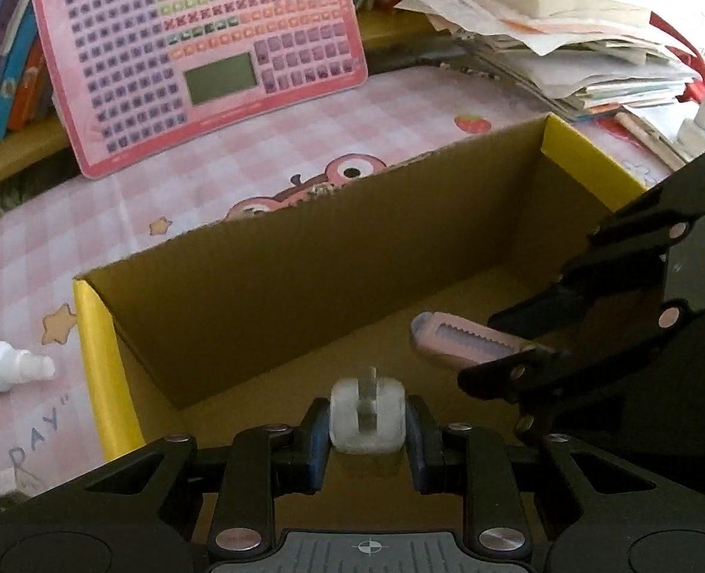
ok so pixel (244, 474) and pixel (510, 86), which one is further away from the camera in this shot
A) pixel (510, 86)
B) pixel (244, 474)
A)

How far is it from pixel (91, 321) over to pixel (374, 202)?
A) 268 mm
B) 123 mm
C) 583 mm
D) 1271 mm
B)

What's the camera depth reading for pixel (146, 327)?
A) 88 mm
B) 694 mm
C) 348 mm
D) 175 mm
D)

